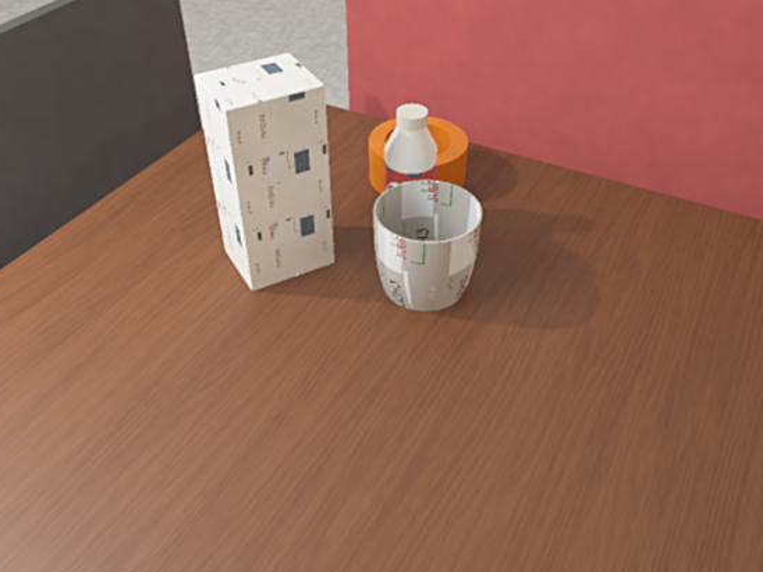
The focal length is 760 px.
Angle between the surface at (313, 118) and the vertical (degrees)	0
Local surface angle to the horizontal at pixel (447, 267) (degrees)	88
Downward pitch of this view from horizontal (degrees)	41
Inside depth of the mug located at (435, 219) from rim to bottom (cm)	8.1
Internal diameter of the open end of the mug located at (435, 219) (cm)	9.5
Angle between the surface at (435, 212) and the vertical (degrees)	3
